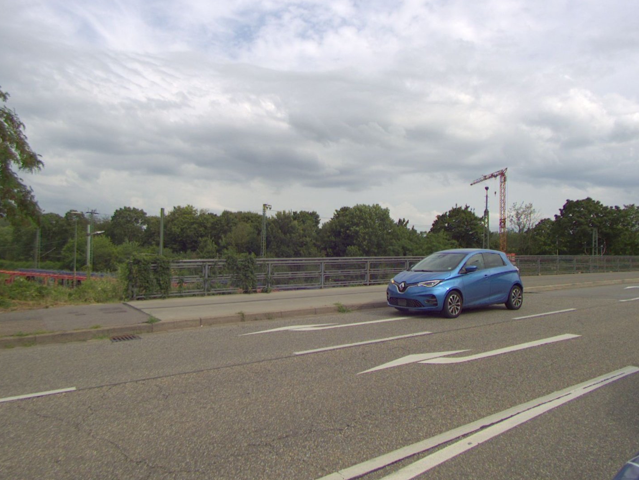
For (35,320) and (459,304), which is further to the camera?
(459,304)

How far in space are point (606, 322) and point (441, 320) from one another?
323cm

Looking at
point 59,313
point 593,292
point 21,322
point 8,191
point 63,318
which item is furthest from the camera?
point 593,292

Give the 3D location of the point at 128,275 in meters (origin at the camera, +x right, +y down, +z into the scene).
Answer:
(-5.15, 0.92, 11.63)

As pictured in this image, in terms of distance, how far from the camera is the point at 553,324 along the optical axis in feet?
29.9

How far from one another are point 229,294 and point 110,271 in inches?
164

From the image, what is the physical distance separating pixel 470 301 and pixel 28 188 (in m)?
11.4

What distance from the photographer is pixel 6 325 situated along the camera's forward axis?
784 cm

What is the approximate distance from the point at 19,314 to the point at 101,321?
2.35m

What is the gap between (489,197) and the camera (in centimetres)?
4048

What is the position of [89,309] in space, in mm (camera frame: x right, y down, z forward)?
(-5256, 1536, 9766)

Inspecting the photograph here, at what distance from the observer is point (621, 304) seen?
12.5 meters

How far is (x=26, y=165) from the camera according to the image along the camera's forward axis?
31.4 feet

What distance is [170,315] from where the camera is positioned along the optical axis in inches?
360

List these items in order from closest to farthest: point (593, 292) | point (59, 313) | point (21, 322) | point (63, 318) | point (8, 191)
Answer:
point (21, 322), point (63, 318), point (59, 313), point (8, 191), point (593, 292)

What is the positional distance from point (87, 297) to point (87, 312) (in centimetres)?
211

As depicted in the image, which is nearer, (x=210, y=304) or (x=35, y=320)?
(x=35, y=320)

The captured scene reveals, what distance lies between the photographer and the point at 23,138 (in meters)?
10.2

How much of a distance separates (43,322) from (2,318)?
1133 millimetres

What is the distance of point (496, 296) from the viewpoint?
1135 cm

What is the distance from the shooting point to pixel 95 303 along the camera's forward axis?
10.8 metres

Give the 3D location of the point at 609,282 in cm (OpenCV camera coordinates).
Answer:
(1277, 181, 2085)

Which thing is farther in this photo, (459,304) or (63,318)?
(459,304)
